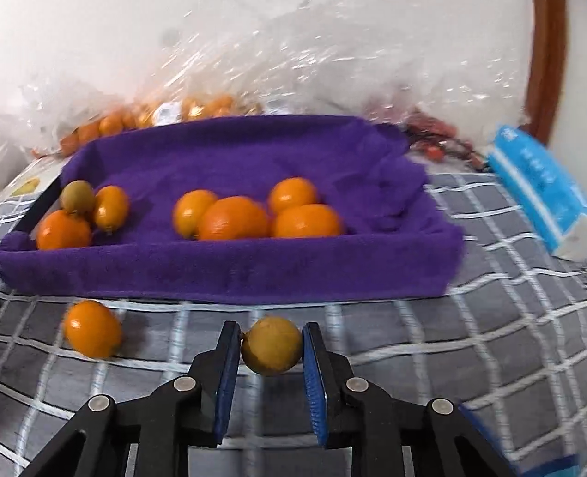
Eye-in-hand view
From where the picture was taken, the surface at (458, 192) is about 24.6 centimetres away.
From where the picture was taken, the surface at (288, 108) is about 32.9 centimetres away.
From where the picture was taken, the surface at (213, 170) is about 26.3 centimetres away.
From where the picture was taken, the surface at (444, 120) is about 34.5 centimetres away.
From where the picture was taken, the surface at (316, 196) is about 19.2 centimetres away.
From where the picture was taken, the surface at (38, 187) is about 27.0 centimetres away.
